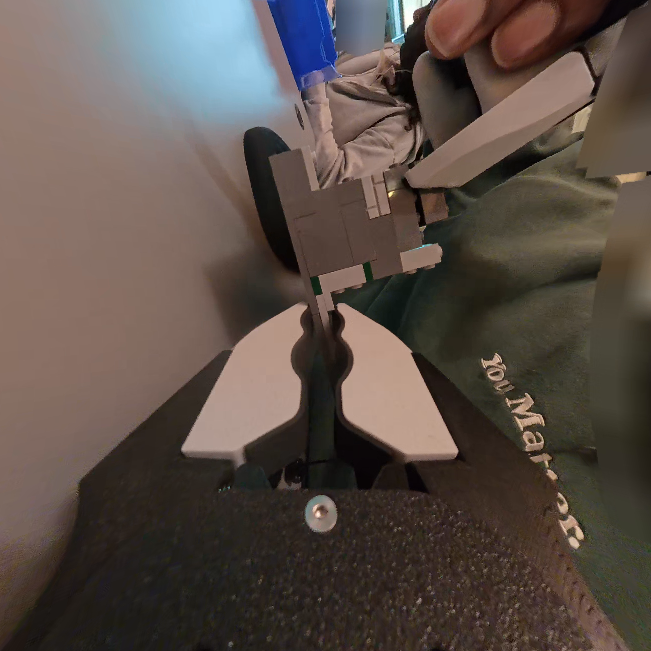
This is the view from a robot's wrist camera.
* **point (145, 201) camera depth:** 4.7 in
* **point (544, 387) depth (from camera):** 6.8 in
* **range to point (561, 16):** 3.2 in
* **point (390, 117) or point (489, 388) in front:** point (489, 388)
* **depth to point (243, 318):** 6.8 in
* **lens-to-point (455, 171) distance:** 3.9 in
